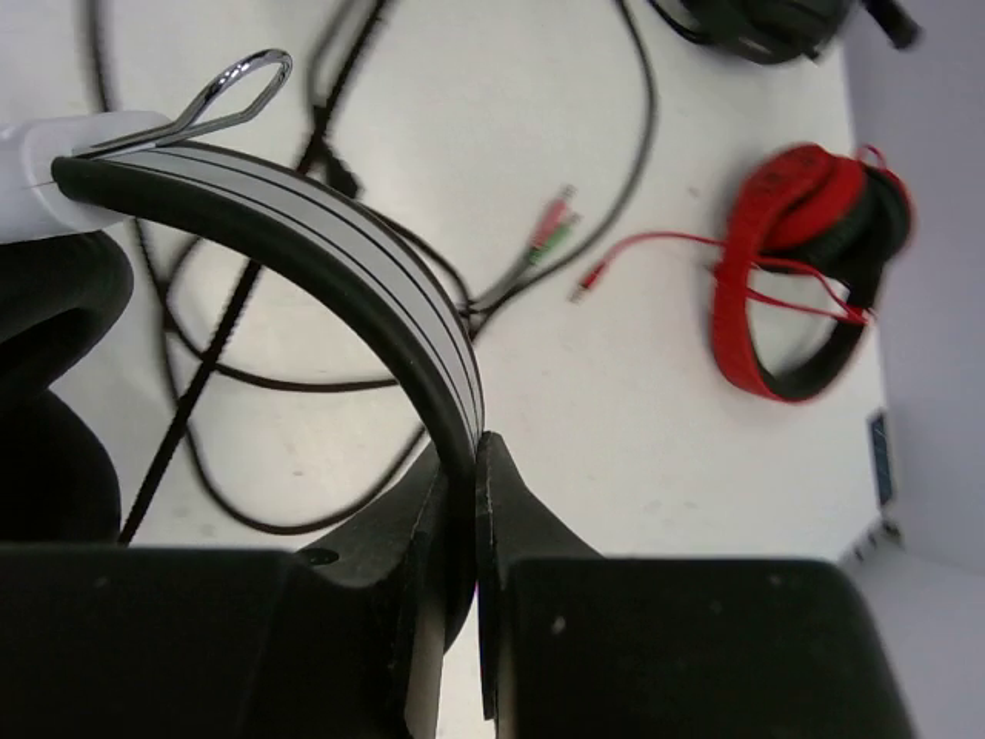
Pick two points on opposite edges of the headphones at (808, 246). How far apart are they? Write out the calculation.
Actual size ≈ 16.8 cm
Opposite edges: (743, 389), (849, 159)
Size in pixels = √((849 − 743)² + (389 − 159)²) = 253 px
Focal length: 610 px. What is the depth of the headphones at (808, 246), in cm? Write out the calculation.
Depth = focal length × actual size / size in pixels = 610 × 16.8 / 253 = 40.5 cm
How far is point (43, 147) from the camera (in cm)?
9.3
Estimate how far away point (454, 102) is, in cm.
32.8
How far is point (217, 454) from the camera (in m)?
0.282
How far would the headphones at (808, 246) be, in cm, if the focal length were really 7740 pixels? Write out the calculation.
Depth = focal length × actual size / size in pixels = 7740 × 16.8 / 253 = 514.0 cm
